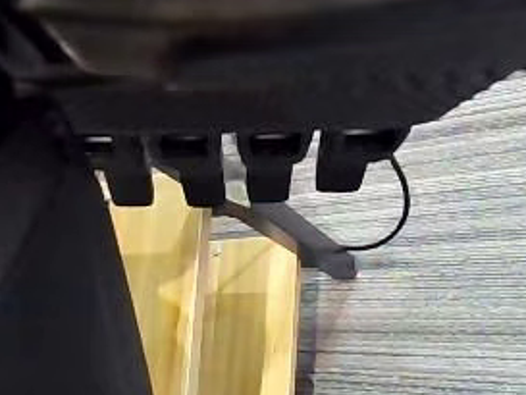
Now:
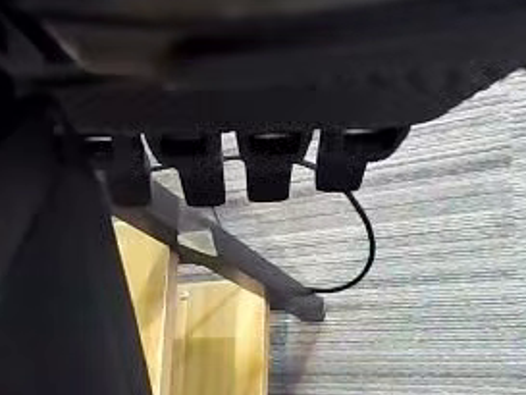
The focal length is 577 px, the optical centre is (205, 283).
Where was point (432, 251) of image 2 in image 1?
[468, 209]
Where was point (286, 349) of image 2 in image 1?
[316, 307]
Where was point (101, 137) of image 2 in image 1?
on the gripper
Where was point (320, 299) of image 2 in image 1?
[353, 257]
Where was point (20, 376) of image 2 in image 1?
on the gripper
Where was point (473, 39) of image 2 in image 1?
on the gripper
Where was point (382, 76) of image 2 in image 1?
on the gripper
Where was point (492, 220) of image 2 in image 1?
out of view
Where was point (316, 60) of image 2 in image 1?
on the gripper
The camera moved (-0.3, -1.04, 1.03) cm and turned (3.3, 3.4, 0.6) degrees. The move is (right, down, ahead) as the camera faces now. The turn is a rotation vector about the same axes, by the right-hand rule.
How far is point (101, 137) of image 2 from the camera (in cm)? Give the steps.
In image 1: it moves with the camera, so can't triangulate
Estimated depth ≈ 7.4 cm
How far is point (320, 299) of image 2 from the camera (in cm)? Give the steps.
In image 1: (353, 257)
Lens distortion: small
With the camera's turn undone = (353, 257) rotated by (-3.3, -3.4, -0.6) degrees = (317, 289)
Shift in y = 289 - 299 = -10 px
Pixels from centre = 289 - 283 = 6 px
Depth = (focal length · move down - pixels from centre · move ahead) / shift = (577 · (-1.04) - 6 · 1.03) / (-10) = (-600.08 - 6.18) / (-10) = -606.26 / (-10) = 60.6 cm
